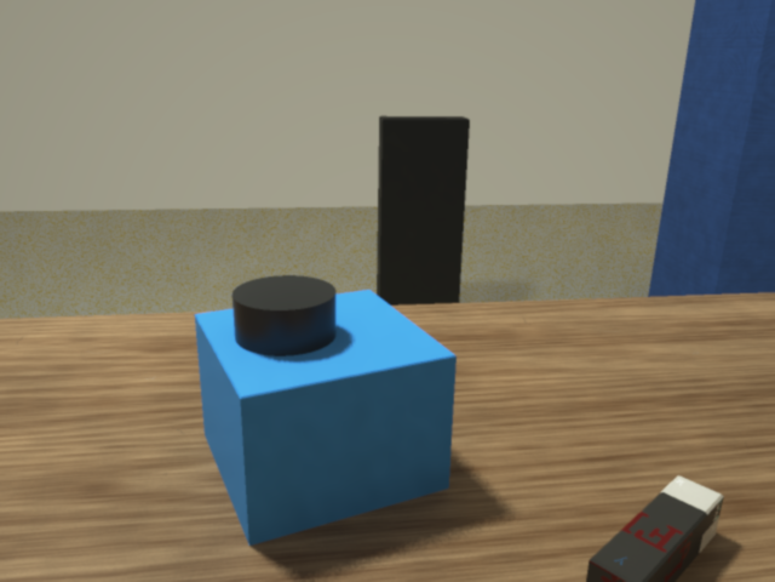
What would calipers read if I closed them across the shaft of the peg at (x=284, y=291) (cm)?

3.8 centimeters.

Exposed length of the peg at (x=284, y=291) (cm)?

1.7 centimeters.

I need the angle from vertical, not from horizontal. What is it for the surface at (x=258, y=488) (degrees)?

0 degrees.

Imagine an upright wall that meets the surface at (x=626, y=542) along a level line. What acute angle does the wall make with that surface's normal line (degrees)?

0 degrees.

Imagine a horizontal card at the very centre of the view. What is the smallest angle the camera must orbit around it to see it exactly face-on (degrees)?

70 degrees.

